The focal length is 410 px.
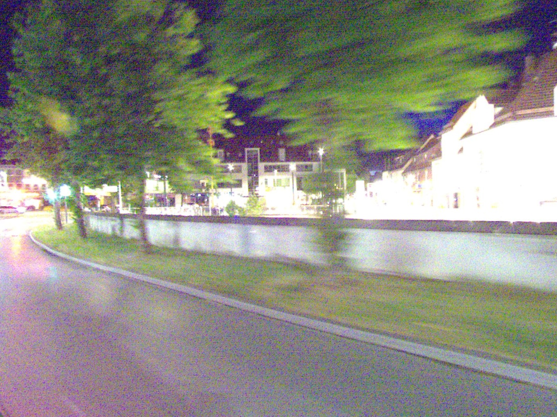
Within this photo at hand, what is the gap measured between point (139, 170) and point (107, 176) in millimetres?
2876

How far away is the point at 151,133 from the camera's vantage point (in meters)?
12.3

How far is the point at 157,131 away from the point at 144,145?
1.00 metres

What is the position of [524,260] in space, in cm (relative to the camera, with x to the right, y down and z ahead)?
(352, 72, 565)

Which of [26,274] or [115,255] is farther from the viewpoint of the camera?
[115,255]

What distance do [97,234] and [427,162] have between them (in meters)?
44.4

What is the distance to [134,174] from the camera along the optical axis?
10963mm

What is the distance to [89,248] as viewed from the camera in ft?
49.3

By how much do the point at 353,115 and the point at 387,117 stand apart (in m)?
0.79

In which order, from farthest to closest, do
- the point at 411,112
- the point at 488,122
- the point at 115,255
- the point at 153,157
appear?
the point at 488,122 > the point at 115,255 > the point at 153,157 > the point at 411,112

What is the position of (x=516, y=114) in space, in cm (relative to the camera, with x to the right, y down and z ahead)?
(1709, -654, 2812)

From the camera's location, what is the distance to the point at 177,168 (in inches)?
441

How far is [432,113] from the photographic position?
7.03 metres

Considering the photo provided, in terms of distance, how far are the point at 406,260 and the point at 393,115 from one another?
2.65 metres

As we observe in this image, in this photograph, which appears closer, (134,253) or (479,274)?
(479,274)

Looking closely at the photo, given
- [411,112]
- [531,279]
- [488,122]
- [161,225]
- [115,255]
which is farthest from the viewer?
[488,122]

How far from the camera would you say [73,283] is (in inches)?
437

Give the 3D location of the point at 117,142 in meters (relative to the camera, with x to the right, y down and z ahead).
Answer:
(-4.34, -1.76, 11.27)

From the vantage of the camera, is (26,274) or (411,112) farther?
(26,274)

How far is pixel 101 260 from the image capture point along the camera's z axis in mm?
12063

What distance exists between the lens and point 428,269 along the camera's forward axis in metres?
6.69

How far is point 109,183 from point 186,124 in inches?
114

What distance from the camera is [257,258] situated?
396 inches
